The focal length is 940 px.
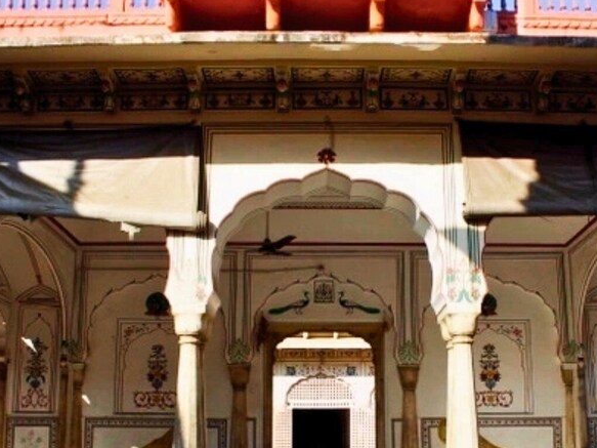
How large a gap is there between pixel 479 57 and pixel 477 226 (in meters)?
1.44

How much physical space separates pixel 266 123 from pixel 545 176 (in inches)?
98.9

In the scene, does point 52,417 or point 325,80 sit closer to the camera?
point 325,80

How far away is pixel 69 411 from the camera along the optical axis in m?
12.1

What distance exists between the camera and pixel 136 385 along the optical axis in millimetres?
12364

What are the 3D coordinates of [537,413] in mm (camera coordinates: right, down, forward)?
(3104, 2464, 12168)

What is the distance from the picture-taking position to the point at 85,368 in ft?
40.3

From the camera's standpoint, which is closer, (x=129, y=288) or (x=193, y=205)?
(x=193, y=205)

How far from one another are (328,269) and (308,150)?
168 inches

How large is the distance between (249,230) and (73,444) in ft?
11.6

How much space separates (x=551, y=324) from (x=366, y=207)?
2973mm

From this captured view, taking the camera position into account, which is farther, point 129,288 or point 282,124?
point 129,288

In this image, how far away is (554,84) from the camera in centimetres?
850

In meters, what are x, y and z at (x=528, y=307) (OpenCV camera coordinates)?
(3.08, 1.11, 12.54)

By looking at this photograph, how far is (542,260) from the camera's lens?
1253 cm

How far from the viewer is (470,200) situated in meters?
8.17

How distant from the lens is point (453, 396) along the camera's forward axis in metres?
7.83

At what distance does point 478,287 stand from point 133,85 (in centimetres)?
357

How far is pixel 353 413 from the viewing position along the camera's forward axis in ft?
70.2

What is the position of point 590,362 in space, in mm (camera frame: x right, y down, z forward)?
(3877, 1836, 12431)

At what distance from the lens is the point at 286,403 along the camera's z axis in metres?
21.4
